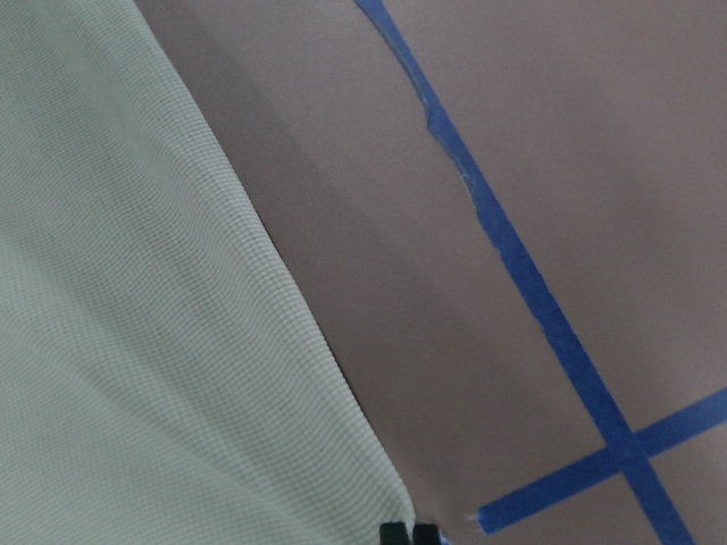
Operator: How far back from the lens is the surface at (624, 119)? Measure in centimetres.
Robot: 20 cm.
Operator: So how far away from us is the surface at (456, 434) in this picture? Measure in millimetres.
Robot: 200 mm.
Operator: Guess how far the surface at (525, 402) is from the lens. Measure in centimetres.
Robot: 20 cm.
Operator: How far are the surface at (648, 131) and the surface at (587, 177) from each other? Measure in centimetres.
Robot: 3 cm.
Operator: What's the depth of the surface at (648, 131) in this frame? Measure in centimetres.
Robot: 20 cm.
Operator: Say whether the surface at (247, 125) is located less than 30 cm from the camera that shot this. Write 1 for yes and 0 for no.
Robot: 1
